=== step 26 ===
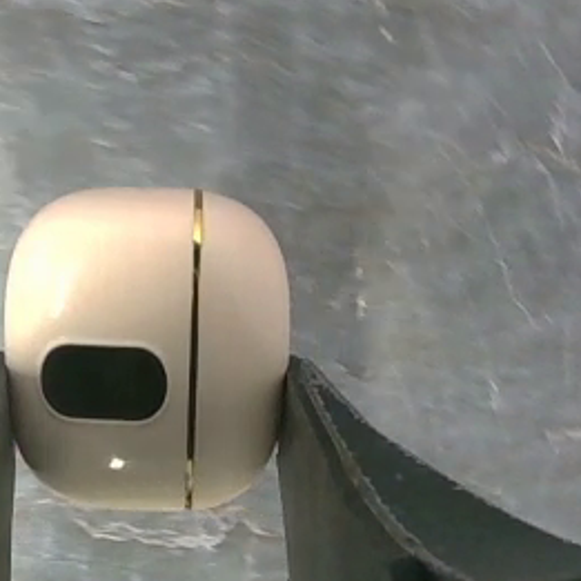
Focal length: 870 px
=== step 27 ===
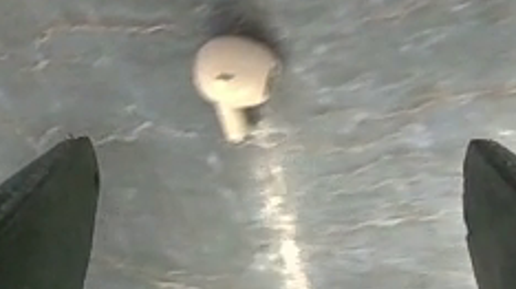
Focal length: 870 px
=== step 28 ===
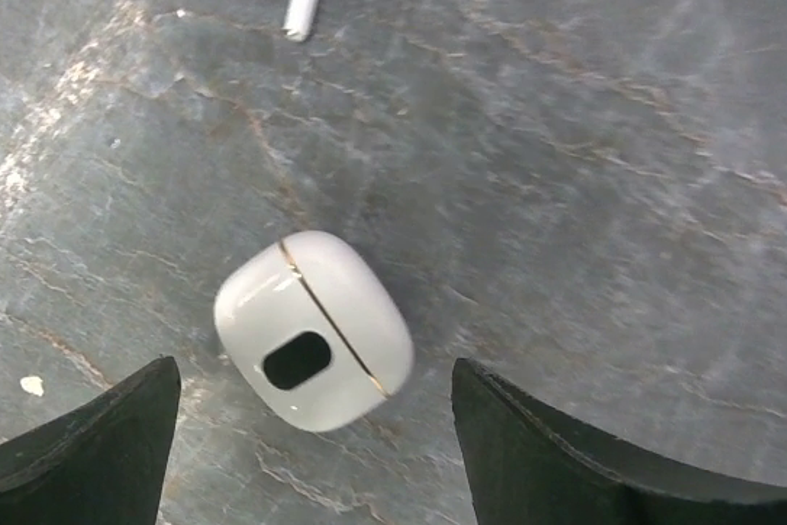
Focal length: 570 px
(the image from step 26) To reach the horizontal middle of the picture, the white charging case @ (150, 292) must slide right.
